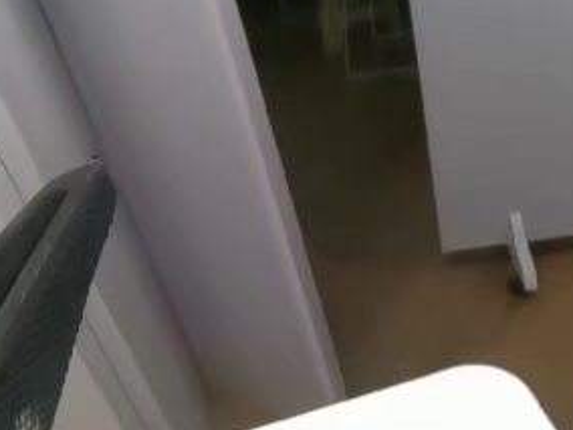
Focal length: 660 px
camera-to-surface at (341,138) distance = 6.7 feet
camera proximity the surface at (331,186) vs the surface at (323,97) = the surface at (331,186)
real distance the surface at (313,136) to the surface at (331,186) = 1.1 feet
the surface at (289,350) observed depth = 3.5 feet
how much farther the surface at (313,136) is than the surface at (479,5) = 3.2 feet
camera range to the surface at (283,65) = 8.6 feet
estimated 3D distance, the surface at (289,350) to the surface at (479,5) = 2.2 feet
